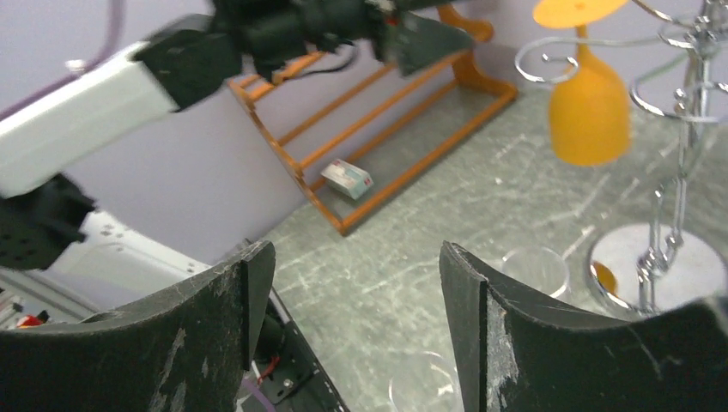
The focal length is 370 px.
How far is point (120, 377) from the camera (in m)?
0.059
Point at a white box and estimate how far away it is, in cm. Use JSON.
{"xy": [347, 179], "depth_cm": 76.7}
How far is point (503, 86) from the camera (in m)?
0.819
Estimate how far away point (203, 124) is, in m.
0.690
